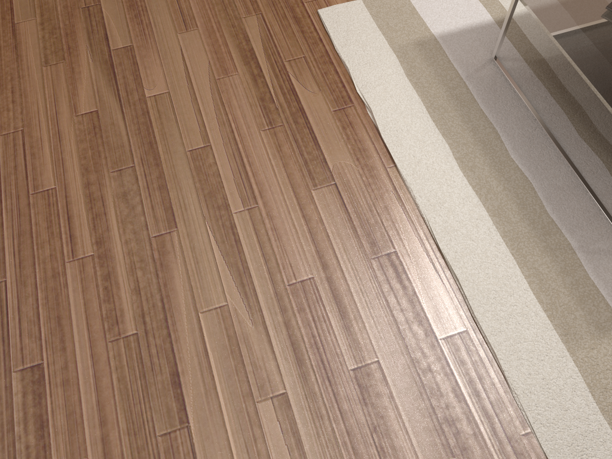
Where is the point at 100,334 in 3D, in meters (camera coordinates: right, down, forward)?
(-0.57, 0.29, 1.47)

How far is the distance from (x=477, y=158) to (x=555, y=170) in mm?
243

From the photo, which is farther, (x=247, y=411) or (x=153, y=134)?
(x=153, y=134)

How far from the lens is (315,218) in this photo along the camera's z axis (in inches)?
64.1

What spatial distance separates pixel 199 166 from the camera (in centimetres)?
174

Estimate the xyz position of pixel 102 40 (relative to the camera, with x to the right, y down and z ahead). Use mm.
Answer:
(-786, -731, 2047)

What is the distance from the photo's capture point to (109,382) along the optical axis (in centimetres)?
140

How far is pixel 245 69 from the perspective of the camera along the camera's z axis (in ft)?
6.39

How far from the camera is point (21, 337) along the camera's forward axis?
1.47m

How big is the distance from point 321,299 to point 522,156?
81 centimetres

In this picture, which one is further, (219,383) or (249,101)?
(249,101)

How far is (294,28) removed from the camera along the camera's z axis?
2.05 meters

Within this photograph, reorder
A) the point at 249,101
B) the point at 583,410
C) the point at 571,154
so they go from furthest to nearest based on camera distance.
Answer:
the point at 249,101 > the point at 571,154 > the point at 583,410

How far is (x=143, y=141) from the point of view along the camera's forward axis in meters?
1.80

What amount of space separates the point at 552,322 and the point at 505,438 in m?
0.34

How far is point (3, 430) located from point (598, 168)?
1.86 metres

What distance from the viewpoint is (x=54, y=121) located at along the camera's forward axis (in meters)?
1.85

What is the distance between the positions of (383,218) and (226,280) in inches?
20.1

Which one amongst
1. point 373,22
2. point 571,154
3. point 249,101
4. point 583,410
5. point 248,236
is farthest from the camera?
point 373,22

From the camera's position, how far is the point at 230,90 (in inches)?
74.7

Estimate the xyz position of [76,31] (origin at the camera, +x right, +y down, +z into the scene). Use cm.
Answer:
(-90, -78, 208)

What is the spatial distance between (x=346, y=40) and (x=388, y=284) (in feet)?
3.25
